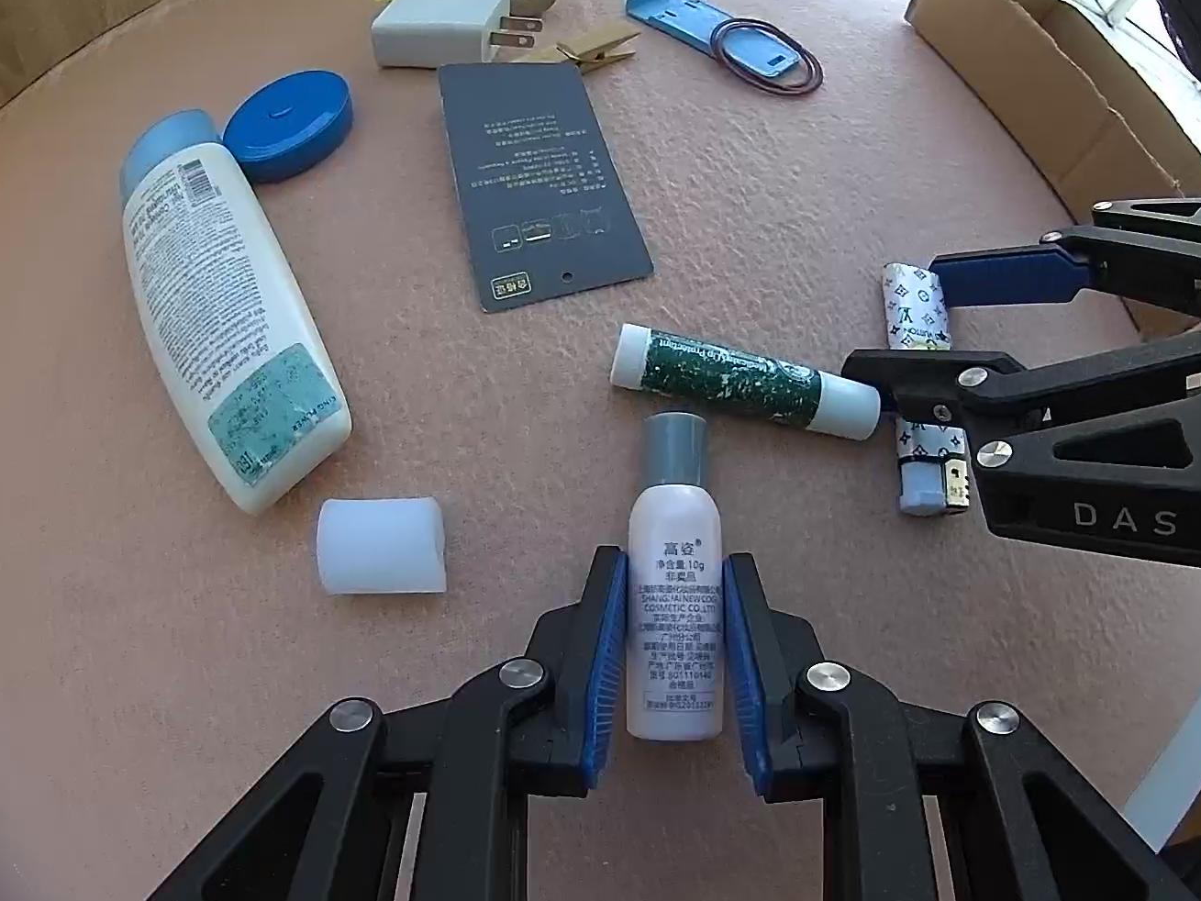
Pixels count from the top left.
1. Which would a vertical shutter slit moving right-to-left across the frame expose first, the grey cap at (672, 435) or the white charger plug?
the grey cap
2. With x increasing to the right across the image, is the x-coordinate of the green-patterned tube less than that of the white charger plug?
no
